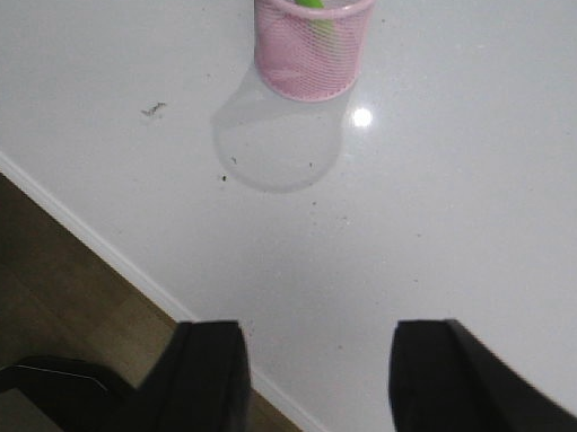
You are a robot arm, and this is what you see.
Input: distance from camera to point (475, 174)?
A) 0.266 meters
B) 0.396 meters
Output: B) 0.396 meters
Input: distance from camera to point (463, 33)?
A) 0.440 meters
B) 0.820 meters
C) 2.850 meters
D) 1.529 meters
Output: A) 0.440 meters
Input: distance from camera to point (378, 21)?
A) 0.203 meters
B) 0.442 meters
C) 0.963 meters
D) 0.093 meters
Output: B) 0.442 meters
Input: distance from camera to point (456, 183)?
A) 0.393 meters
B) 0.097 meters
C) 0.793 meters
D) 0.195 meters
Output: A) 0.393 meters
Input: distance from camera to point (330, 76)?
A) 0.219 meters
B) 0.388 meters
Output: B) 0.388 meters
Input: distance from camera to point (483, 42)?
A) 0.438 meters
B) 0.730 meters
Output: A) 0.438 meters
